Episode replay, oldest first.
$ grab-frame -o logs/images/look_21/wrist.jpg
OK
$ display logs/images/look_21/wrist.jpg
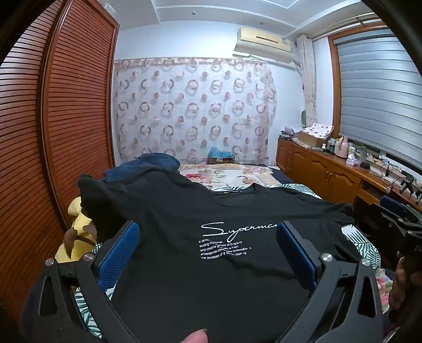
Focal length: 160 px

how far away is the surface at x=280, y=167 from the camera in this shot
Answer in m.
2.24 metres
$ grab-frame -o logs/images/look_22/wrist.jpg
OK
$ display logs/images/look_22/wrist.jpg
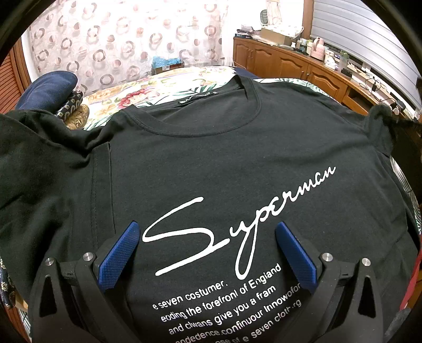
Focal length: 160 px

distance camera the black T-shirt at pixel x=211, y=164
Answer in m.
0.15 metres
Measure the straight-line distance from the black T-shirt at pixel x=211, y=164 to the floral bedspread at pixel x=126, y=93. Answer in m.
1.00 metres
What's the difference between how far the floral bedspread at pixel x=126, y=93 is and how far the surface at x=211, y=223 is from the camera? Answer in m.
0.72 metres
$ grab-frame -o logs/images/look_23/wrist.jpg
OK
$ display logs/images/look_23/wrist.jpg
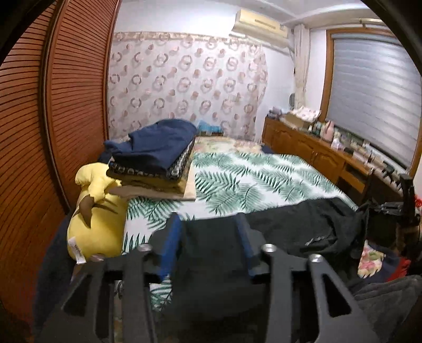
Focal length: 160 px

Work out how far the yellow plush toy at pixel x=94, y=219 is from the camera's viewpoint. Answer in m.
0.34 metres
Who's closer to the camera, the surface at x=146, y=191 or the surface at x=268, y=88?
the surface at x=146, y=191
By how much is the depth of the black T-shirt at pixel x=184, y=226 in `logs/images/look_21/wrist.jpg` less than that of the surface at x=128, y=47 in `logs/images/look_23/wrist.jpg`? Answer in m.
1.08 metres
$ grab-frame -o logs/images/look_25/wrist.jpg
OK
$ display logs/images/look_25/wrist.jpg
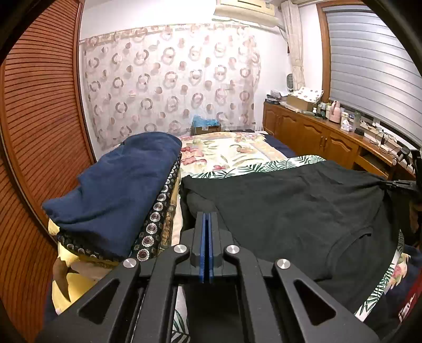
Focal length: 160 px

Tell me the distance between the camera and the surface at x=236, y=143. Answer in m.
1.29 metres
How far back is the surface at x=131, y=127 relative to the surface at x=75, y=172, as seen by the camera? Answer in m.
1.04 metres
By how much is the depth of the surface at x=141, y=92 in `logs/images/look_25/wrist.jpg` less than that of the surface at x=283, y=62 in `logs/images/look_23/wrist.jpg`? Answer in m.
0.25 metres
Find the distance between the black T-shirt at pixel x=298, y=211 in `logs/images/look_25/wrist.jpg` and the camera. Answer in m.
0.29 metres
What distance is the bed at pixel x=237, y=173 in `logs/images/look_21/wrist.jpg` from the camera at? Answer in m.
1.40 metres
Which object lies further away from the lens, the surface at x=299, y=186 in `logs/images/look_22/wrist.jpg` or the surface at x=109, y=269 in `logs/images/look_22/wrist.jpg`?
the surface at x=299, y=186 in `logs/images/look_22/wrist.jpg`
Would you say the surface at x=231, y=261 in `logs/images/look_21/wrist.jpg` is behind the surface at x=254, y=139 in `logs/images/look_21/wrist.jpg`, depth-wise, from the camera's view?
no
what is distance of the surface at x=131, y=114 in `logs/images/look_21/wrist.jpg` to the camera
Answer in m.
1.88 metres
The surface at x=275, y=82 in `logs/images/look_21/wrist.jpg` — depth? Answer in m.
1.92 metres
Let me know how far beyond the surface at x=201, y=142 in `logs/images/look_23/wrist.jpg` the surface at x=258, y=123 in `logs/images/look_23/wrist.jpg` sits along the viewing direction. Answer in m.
0.87 metres
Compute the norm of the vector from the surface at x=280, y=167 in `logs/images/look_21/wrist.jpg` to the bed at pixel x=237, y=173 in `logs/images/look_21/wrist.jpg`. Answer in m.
1.19 metres
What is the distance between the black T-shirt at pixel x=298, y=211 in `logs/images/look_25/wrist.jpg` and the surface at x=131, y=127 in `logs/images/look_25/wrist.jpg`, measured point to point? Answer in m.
1.98 metres
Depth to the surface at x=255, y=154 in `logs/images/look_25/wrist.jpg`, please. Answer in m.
1.12 metres
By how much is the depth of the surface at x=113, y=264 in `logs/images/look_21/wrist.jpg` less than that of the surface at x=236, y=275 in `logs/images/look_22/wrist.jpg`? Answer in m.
0.02 metres
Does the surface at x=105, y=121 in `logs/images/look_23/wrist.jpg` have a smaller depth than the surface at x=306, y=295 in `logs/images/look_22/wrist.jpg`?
no
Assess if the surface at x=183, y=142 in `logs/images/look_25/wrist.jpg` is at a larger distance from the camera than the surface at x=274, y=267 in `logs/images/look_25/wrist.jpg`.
yes
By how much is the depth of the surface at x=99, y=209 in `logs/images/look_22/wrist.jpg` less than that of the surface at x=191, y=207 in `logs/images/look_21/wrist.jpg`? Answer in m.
0.28 metres
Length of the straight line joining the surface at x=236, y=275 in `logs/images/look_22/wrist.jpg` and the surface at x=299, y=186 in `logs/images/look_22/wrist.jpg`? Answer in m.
0.10 metres
